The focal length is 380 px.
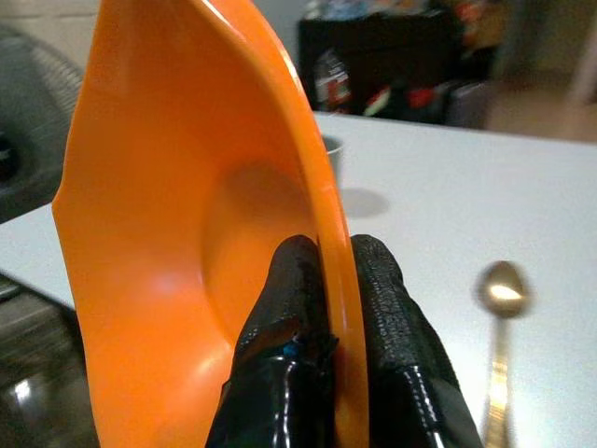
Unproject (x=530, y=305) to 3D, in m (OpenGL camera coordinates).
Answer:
(0.193, -0.070, -0.311)

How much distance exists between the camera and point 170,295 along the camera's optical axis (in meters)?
0.180

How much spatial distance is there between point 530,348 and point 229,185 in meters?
0.261

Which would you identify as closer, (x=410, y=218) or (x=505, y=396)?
(x=505, y=396)

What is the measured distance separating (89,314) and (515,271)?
13.09 inches

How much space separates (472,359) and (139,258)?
0.236 metres

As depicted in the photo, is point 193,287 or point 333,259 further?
point 193,287

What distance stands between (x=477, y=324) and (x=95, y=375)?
0.268 metres

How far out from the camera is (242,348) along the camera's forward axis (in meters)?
0.061

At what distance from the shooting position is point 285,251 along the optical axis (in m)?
0.080

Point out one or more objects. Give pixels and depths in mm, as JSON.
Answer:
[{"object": "spoon", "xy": [498, 323], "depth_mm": 298}]

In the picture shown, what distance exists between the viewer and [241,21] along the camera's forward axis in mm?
66

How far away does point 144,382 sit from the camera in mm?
170

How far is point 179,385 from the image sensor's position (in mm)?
168

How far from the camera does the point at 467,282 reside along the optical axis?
341mm

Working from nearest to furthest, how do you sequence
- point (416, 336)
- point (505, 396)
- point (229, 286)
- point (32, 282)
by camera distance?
point (416, 336) → point (229, 286) → point (505, 396) → point (32, 282)

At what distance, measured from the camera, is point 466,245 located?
0.394 metres

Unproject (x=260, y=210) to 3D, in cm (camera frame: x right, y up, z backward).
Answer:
(-1.3, 0.4, -13.4)
